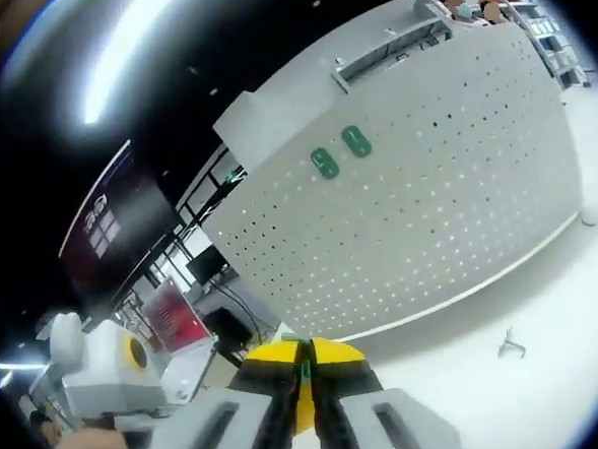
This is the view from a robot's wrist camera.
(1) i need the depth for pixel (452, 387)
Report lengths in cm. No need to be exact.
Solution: About 17 cm.
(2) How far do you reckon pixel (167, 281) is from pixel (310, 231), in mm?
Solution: Looks like 538 mm.
